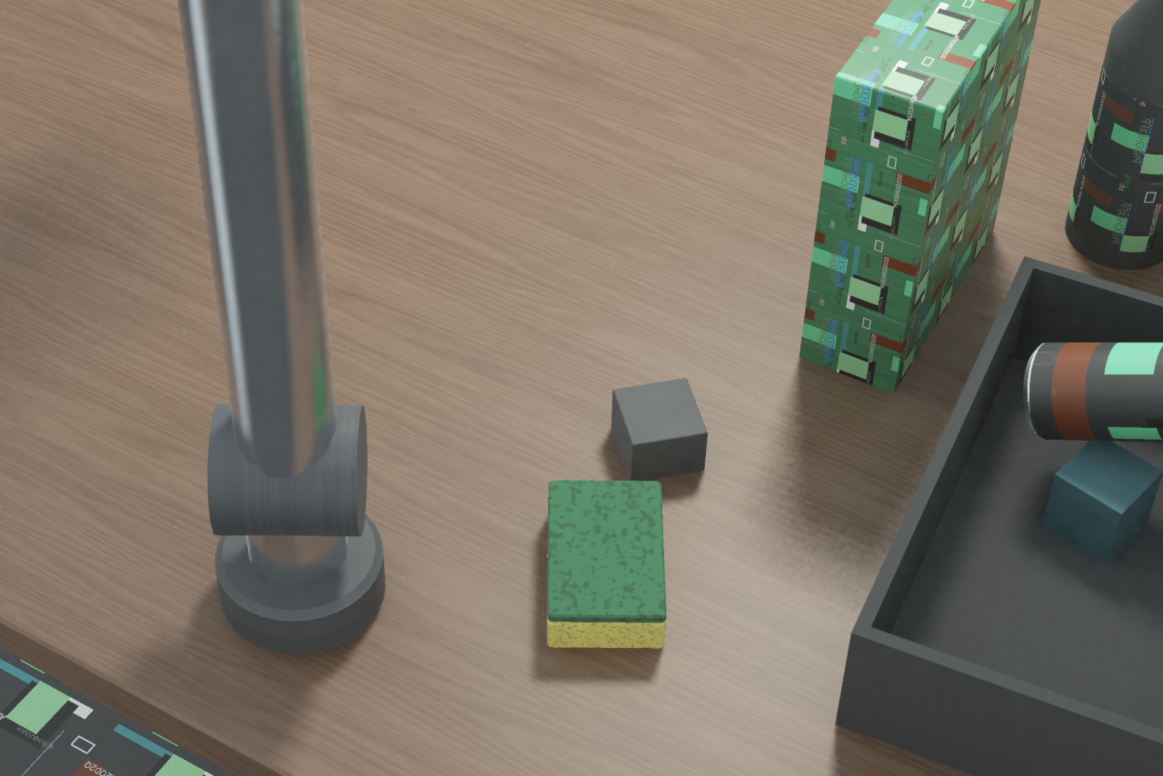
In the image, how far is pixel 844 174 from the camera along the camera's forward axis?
3.893 feet

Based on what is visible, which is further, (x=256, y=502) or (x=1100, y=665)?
(x=1100, y=665)

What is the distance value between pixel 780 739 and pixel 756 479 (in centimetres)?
17.6

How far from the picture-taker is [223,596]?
1130mm

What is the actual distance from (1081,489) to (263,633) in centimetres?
43.9

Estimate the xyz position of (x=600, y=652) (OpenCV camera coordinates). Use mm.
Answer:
(10, 138, 1140)

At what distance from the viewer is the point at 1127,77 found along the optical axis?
126.5 cm

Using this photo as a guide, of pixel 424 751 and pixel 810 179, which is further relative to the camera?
pixel 810 179

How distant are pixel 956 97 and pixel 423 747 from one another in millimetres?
433

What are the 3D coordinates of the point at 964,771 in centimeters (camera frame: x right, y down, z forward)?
(19.1, 19.2, 109.3)

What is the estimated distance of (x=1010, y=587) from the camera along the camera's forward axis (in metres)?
1.173

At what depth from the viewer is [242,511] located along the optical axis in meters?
1.068

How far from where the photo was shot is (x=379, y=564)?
3.732 feet

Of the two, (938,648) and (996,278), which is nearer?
(938,648)

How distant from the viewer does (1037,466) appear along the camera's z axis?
1.235 meters

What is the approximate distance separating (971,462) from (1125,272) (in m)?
0.201

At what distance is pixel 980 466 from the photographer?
123.4 cm
